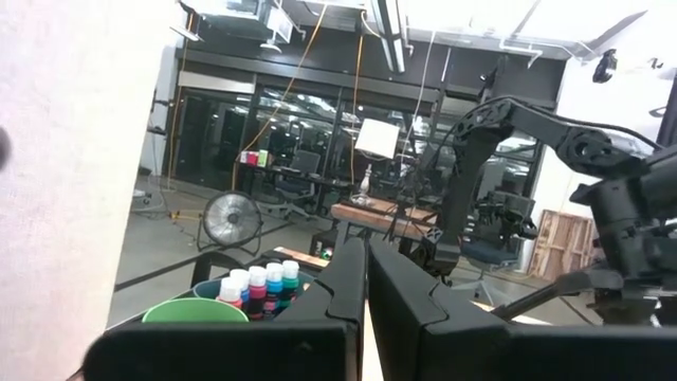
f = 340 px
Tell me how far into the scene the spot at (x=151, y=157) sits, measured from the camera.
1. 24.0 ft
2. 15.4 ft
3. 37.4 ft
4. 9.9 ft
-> 2. 15.4 ft
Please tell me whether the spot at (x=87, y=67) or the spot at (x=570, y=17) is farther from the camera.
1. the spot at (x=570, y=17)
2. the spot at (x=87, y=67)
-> 1. the spot at (x=570, y=17)
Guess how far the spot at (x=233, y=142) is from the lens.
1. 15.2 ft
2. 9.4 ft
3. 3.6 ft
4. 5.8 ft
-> 1. 15.2 ft
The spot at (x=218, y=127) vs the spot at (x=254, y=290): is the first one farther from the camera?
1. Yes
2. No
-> 1. Yes
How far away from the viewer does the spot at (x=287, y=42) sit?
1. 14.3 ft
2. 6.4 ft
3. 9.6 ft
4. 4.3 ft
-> 1. 14.3 ft
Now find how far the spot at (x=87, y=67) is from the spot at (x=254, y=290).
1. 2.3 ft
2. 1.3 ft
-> 2. 1.3 ft
